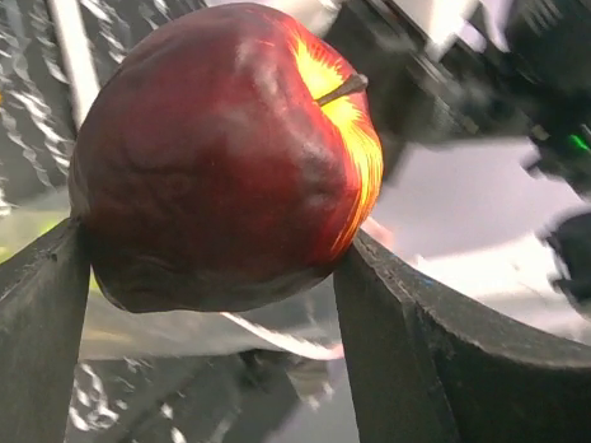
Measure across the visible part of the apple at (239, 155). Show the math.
Physical span ≈ 7.4 cm
Edges: (71, 202), (370, 119)
Span in the image = √((370 - 71)² + (202 - 119)²) = 310 px
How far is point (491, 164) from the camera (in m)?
0.795
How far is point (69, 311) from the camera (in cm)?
12.0
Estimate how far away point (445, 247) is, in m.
0.880
